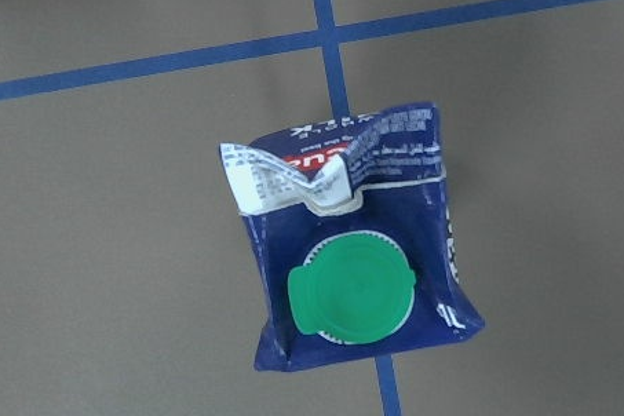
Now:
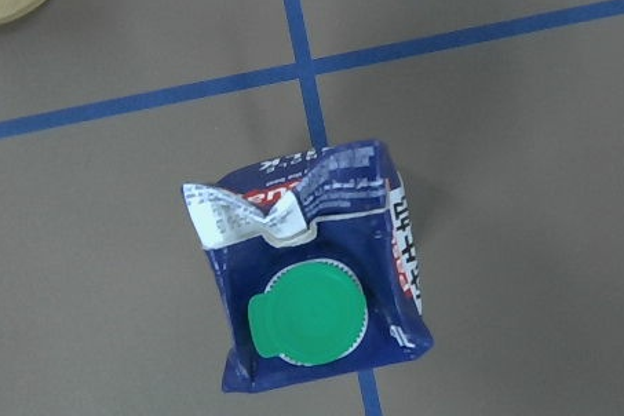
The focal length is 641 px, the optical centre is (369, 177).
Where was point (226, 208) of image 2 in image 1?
[267, 172]
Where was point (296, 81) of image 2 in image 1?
[319, 49]
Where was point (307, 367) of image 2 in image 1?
[348, 345]
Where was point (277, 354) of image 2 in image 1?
[317, 331]
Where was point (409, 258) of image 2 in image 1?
[448, 234]
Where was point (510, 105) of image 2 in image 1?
[541, 81]
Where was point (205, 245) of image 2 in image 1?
[243, 211]
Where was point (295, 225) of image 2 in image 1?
[340, 192]
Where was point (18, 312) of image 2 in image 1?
[21, 281]
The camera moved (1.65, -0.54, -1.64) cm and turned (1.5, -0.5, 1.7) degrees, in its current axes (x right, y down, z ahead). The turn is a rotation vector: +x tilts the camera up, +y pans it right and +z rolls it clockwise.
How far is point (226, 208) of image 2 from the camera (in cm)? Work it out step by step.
Same point in image 1: (267, 172)
Lens distortion: small
With the camera's turn undone = (267, 172) rotated by (-1.5, 0.5, -1.7) degrees = (273, 192)
Disparity in x = 273 - 226 = 47 px
Pixels from centre = 273 - 369 = -96 px
Depth = (focal length × move right - pixels from centre × move ahead) / disparity = (641 × 1.65 - (-96) × (-1.64)) / 47 = (1057.65 - 157.44) / 47 = 900.21 / 47 = 19.2 cm
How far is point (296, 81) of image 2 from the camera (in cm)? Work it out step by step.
Same point in image 1: (319, 49)
Lens distortion: small
With the camera's turn undone = (319, 49) rotated by (-1.5, 0.5, -1.7) degrees = (321, 68)
Disparity in x = 321 - 296 = 25 px
Pixels from centre = 321 - 369 = -48 px
Depth = (focal length × move right - pixels from centre × move ahead) / disparity = (641 × 1.65 - (-48) × (-1.64)) / 25 = (1057.65 - 78.72) / 25 = 978.93 / 25 = 39.2 cm
